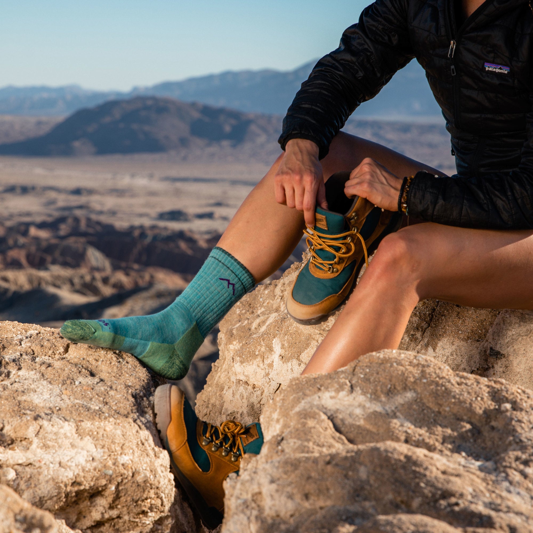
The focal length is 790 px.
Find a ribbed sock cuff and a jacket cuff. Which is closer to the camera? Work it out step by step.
Ribbed sock cuff: pixel (234, 267), depth ~ 144.7 cm
Jacket cuff: pixel (423, 195), depth ~ 124.8 cm
Comparison: 124.8 < 144.7
Closer to the camera: jacket cuff
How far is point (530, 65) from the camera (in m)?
1.298
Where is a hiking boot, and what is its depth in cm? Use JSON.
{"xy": [336, 251], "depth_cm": 133.8}
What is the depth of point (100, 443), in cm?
120.2
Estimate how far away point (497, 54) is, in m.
1.312
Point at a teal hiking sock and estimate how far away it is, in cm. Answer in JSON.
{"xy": [172, 322], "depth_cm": 140.6}
